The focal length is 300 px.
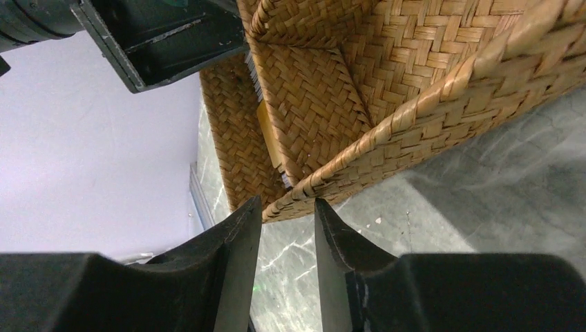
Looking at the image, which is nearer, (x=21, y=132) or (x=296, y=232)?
(x=296, y=232)

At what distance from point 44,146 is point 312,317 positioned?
485mm

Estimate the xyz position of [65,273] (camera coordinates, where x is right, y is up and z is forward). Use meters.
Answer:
(-0.025, -0.012, 0.032)

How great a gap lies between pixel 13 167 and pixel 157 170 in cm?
21.3

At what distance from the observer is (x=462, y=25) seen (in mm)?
120

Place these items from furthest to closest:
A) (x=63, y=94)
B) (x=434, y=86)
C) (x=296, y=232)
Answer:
1. (x=63, y=94)
2. (x=296, y=232)
3. (x=434, y=86)

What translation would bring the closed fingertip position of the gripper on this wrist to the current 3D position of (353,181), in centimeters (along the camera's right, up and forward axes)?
(2.9, 1.1, -2.0)

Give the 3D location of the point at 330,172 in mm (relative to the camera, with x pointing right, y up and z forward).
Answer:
(12, -3, 109)

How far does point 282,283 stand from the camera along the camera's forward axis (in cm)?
31.4

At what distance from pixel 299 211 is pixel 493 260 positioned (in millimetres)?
137

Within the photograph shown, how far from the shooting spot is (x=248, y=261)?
0.346 ft

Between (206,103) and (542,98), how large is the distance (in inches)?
8.68

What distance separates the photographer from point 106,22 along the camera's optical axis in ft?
0.469

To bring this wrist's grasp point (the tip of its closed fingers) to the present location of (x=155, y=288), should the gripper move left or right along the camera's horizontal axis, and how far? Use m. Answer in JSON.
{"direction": "left", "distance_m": 0.016}

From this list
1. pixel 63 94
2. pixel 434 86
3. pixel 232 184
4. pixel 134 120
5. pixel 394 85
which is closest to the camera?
pixel 434 86

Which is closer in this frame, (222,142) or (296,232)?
(222,142)

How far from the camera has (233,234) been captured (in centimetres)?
9.2

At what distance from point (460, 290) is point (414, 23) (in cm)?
13.9

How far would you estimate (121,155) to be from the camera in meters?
0.540

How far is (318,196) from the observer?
139 millimetres

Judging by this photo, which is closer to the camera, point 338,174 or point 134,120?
point 338,174

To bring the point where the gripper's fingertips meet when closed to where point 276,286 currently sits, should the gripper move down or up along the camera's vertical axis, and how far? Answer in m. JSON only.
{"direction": "down", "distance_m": 0.115}

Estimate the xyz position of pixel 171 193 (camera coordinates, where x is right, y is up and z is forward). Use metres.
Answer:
(-0.282, -0.063, 0.662)

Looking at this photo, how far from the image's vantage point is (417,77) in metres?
0.141

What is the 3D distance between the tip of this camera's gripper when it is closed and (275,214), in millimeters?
14

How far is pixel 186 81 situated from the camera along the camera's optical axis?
503mm

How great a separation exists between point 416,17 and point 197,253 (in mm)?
135
